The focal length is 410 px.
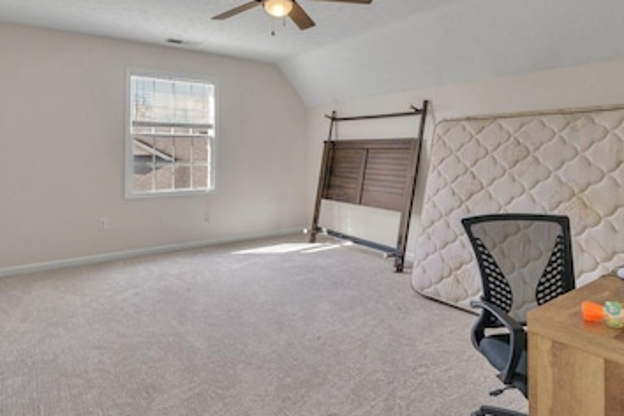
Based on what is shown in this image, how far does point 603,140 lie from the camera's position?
9.83 ft

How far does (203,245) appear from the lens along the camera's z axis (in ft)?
17.8

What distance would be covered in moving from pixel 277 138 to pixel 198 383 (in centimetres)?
404

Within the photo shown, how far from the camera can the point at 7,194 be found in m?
4.13

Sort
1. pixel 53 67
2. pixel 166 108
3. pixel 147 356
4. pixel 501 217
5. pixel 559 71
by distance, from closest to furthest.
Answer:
pixel 501 217 < pixel 147 356 < pixel 559 71 < pixel 53 67 < pixel 166 108

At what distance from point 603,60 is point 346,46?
7.99ft

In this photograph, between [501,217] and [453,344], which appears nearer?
[501,217]

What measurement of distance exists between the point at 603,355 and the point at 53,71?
4.98m

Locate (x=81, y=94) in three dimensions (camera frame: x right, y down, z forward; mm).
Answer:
(-2500, -1267, 4376)

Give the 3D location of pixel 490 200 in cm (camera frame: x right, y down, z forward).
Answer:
(153, -10, 352)

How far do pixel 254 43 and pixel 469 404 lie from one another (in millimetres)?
3998

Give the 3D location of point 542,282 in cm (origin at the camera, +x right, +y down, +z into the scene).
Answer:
(107, 33, 195)

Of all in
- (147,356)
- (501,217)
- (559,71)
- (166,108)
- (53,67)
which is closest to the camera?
(501,217)

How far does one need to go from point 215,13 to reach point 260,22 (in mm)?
432

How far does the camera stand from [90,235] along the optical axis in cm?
464

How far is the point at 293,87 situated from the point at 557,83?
3.55 meters

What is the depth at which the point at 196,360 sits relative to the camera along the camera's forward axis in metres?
2.68

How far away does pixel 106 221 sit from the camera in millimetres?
4710

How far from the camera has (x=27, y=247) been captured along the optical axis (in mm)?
4293

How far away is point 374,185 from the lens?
5.10 metres

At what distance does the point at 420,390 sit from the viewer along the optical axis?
2354mm

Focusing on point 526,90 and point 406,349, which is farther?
point 526,90

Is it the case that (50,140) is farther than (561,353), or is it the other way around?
(50,140)
